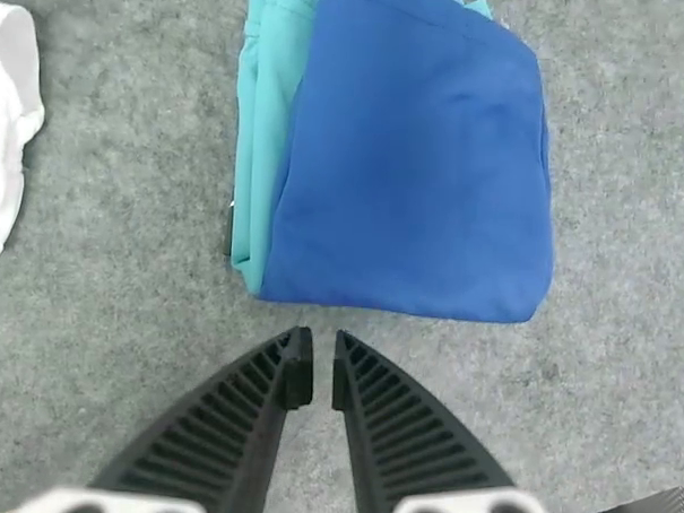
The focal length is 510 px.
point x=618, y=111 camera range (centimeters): 36
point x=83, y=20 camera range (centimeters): 27
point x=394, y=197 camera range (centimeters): 26
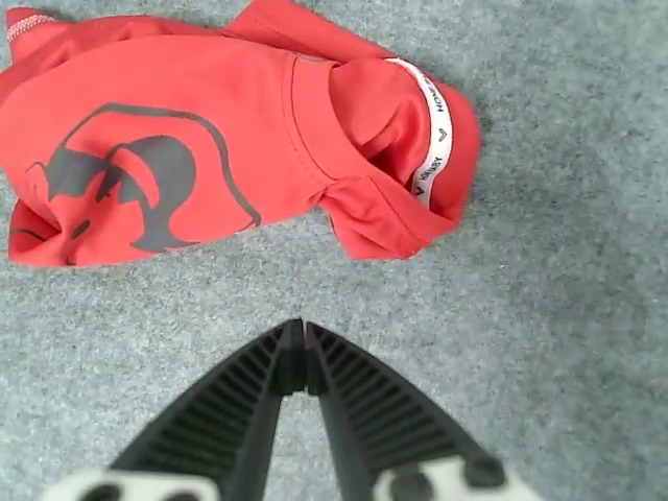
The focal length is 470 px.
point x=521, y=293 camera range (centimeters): 24
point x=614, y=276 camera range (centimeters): 24
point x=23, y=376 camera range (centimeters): 27
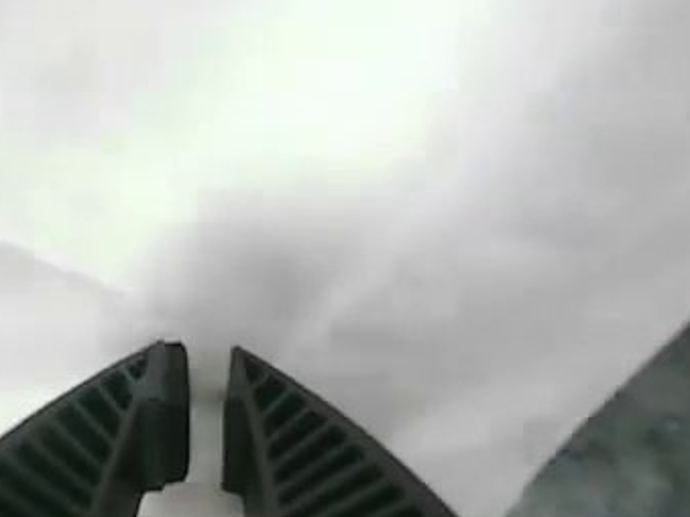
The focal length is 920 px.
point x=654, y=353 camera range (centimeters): 15
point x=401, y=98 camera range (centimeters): 14
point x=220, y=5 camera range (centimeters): 13
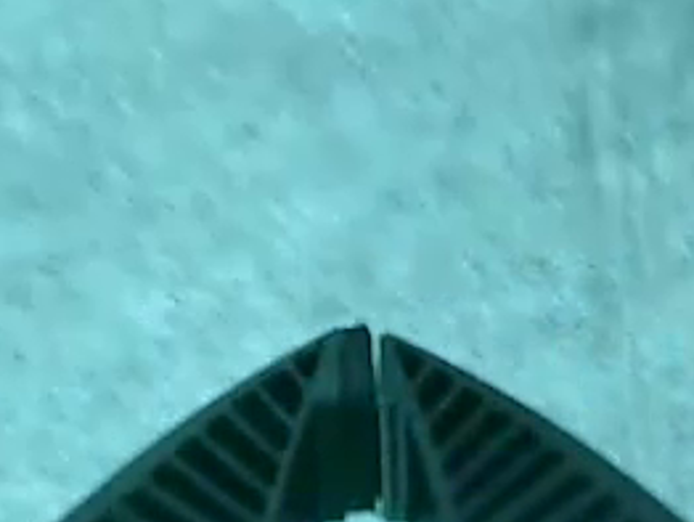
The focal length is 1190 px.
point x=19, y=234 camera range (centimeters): 31
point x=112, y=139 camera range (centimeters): 29
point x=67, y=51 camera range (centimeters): 29
